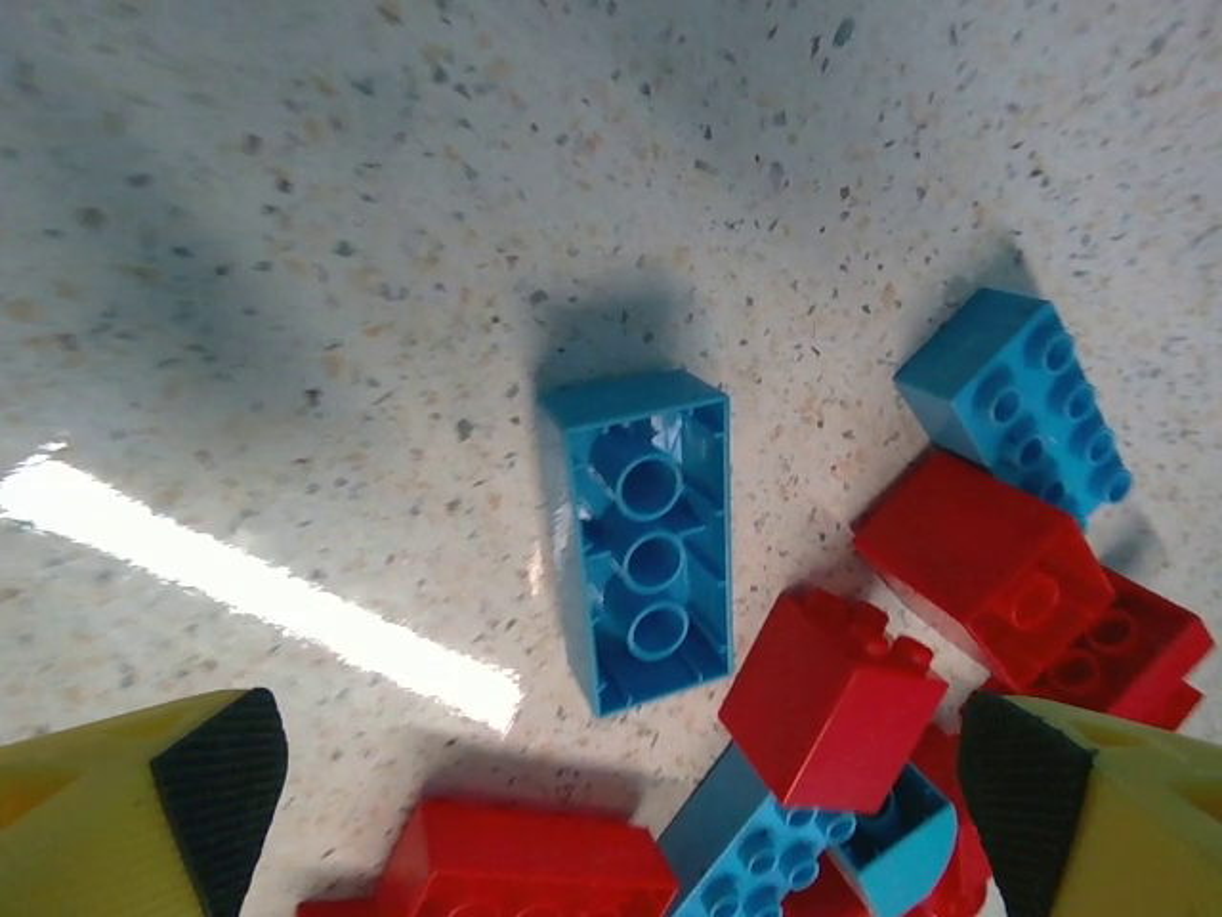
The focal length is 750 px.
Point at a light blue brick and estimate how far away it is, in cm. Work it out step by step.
Pixel: (995, 386)
Endpoints: (957, 451), (1083, 375)
Size in the image = √((1083 - 957)² + (451 - 375)²) = 147 px
Actual size ≈ 3.2 cm
Depth = focal length · actual size / size in the image = 750 · 3.2 / 147 = 16.3 cm
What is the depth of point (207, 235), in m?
0.12
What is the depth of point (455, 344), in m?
0.14
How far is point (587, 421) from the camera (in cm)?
12.7
